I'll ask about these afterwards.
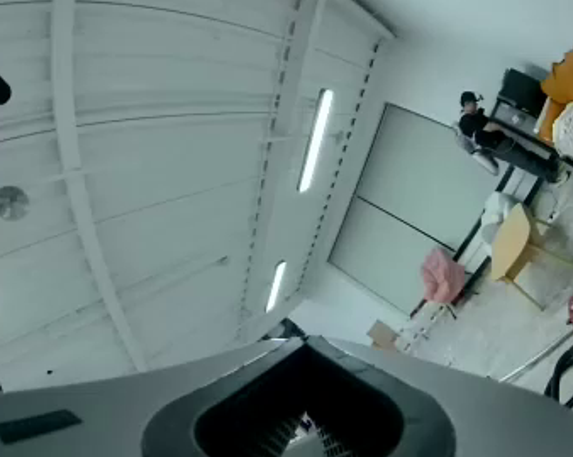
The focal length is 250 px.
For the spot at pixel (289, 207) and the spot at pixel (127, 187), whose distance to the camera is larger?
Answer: spot at pixel (289, 207)
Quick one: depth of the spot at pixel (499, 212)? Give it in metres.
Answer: 2.63
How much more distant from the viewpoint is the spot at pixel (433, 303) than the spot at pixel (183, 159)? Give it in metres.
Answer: 1.87
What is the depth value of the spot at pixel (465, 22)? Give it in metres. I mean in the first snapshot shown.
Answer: 1.65
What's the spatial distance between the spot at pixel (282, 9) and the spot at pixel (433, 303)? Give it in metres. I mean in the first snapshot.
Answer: 4.59
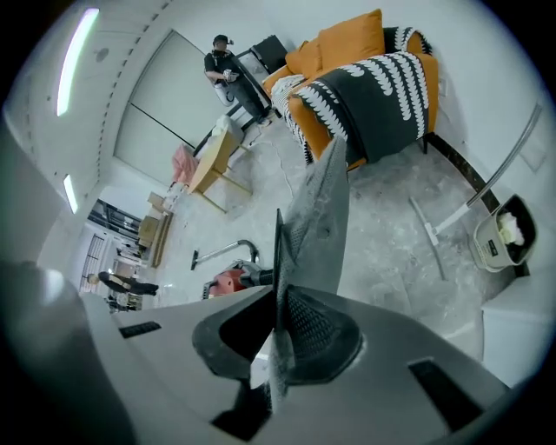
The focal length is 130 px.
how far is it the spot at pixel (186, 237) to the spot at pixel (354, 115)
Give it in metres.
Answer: 2.56
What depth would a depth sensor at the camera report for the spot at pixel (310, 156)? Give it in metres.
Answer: 0.58
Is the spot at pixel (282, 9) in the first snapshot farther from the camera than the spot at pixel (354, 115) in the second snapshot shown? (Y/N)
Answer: Y
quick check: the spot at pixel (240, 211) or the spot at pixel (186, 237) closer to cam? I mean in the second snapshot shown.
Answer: spot at pixel (240, 211)
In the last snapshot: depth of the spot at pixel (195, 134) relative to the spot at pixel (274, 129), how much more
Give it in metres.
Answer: 0.82
